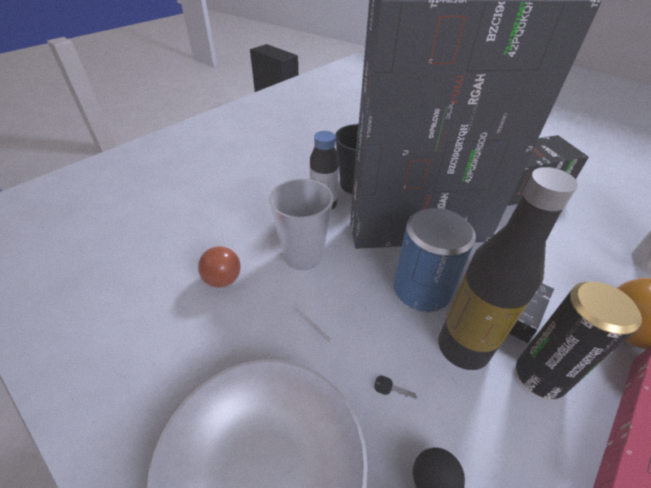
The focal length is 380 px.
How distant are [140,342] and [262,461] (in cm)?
19.5

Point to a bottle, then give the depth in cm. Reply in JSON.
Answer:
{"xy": [325, 162], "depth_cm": 53.5}

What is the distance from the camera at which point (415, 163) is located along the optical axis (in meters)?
0.443

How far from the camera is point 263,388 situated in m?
0.375

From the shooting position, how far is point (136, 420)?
14.52 inches

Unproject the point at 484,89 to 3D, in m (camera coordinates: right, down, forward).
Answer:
(0.163, -0.158, 0.387)

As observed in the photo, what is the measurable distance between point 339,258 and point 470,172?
201 mm

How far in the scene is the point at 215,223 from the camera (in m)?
0.573

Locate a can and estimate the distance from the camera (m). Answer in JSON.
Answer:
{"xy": [577, 338], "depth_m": 0.320}

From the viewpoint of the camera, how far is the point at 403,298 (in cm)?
46.4

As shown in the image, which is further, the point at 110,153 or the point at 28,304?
the point at 110,153

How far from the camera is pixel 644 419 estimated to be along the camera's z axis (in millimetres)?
343

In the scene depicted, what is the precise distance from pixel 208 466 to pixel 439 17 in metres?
0.450

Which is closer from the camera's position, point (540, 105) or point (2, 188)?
point (540, 105)

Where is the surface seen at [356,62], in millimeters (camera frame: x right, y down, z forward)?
(87, -507, 1052)

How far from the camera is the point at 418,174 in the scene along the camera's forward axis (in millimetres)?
456

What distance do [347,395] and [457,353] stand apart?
0.409 ft

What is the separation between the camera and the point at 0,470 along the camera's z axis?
1.073 meters

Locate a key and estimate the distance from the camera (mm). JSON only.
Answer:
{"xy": [389, 387], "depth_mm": 393}

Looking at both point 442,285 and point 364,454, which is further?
point 442,285
